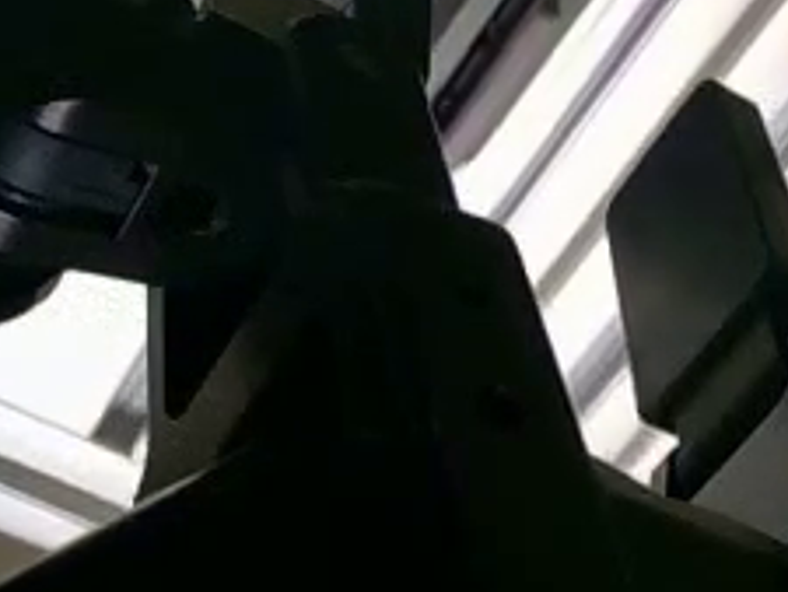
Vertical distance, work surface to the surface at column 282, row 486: 17.0 centimetres
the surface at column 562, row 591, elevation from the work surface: 18.0 centimetres
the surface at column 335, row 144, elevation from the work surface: 14.0 centimetres
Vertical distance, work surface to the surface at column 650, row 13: 0.0 centimetres
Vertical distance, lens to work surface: 23.0 centimetres
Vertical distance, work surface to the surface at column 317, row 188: 14.6 centimetres
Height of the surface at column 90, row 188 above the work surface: 14.7 centimetres
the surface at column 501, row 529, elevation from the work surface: 17.8 centimetres
